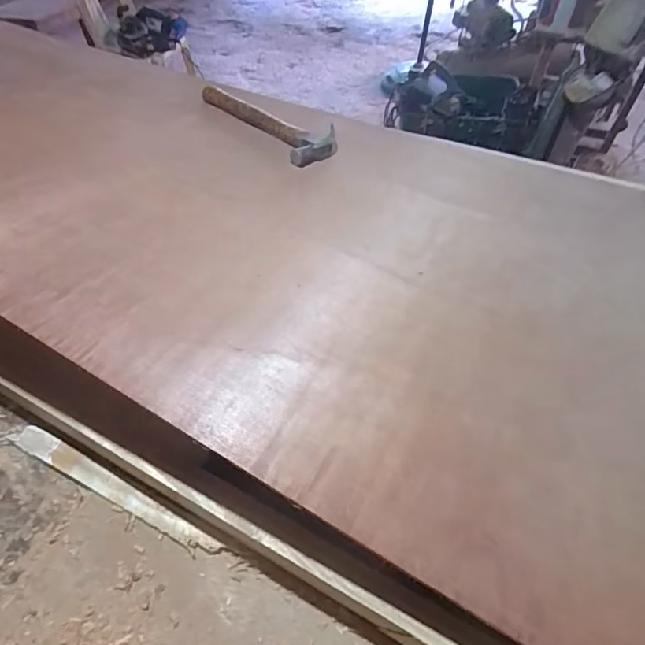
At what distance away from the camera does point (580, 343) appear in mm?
530

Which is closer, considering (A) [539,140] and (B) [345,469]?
(B) [345,469]

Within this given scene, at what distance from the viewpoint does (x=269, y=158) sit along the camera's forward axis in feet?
2.568

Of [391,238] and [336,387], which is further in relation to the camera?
[391,238]

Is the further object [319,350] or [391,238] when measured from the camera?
[391,238]

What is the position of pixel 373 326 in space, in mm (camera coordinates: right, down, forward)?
(56, 2, 526)

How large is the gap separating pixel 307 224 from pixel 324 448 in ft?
1.118

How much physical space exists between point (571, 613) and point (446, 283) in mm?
357

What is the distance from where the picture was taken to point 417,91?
1954 mm

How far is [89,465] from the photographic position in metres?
0.496

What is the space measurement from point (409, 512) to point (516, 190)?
1.861 ft

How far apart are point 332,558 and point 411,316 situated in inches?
10.68

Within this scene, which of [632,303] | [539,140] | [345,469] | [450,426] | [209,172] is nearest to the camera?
[345,469]

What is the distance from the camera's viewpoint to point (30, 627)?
0.405 m

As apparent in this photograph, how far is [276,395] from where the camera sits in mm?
440

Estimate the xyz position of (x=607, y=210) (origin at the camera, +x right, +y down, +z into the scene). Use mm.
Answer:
(429, -172, 723)

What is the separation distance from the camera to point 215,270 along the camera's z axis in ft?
1.797

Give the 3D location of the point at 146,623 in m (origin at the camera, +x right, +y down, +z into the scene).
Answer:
(-0.160, 0.270, 0.412)

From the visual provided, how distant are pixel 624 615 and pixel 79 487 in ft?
1.641

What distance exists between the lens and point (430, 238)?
0.657 metres

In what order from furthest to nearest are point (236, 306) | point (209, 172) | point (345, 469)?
point (209, 172) > point (236, 306) > point (345, 469)

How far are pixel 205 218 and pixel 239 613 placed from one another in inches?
18.29

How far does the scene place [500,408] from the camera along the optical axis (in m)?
0.471
